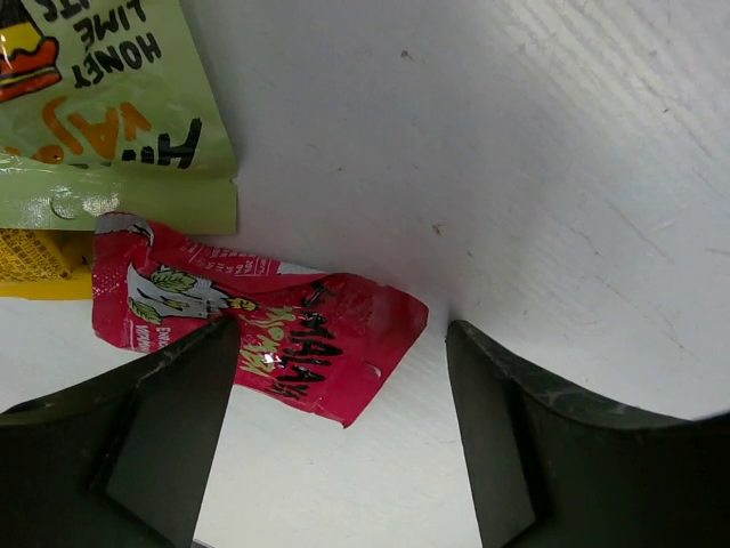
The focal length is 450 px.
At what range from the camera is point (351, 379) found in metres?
0.140

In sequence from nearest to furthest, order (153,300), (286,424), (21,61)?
(21,61) < (153,300) < (286,424)

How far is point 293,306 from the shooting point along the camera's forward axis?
0.128 meters

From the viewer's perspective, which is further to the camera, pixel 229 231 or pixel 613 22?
pixel 229 231

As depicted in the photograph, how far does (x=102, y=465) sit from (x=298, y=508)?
0.628ft

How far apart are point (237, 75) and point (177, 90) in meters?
0.017

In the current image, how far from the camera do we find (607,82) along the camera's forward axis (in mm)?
102

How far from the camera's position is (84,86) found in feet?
0.311

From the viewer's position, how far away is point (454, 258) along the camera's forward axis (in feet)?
0.444

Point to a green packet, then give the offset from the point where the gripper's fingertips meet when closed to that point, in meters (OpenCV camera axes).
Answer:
(103, 103), offset (-0.051, -0.056, -0.051)

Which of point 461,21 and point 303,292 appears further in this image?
point 303,292

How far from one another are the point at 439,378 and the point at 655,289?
0.075 m

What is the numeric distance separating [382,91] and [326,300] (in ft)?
0.187

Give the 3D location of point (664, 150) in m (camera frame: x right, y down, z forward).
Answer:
(0.075, -0.031, 0.108)

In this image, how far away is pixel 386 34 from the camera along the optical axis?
10.3cm

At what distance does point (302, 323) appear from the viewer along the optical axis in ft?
0.428

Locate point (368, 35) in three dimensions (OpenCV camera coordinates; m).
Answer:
(0.003, -0.057, 0.104)

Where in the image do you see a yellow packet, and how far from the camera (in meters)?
(34,257), 0.129 meters

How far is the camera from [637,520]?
0.054 m
